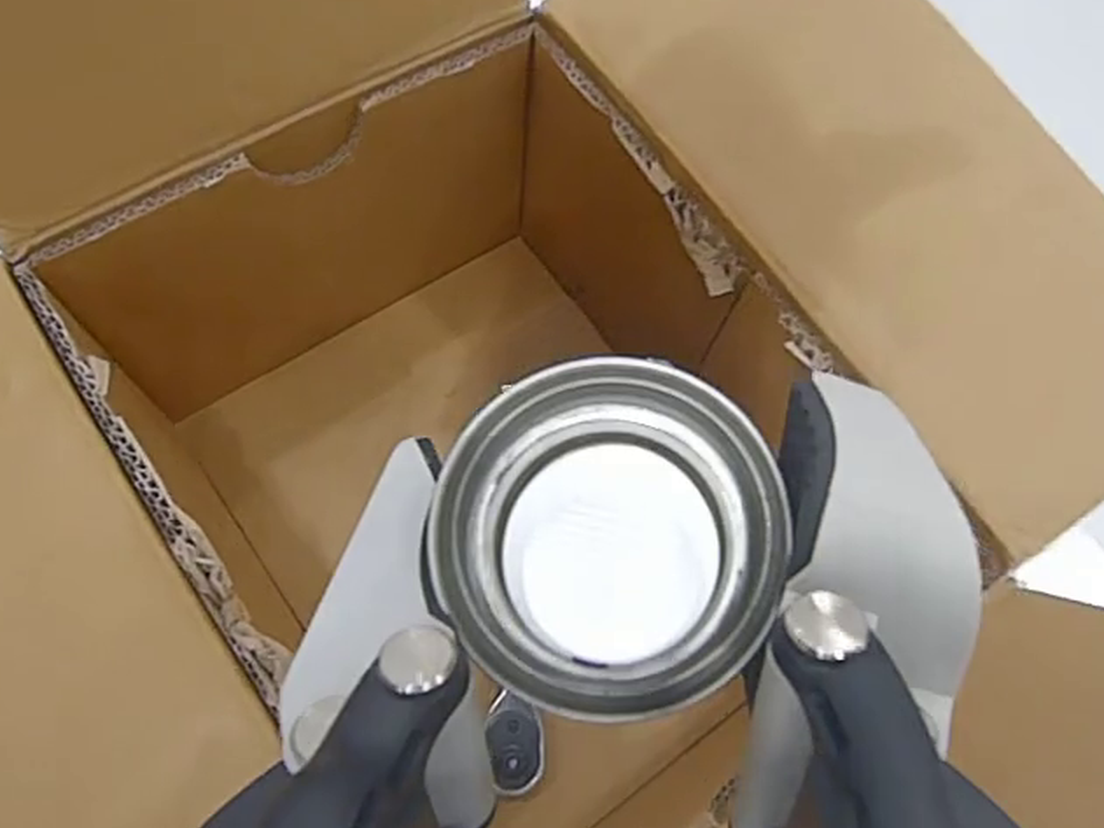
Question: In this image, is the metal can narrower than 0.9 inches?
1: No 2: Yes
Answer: 1

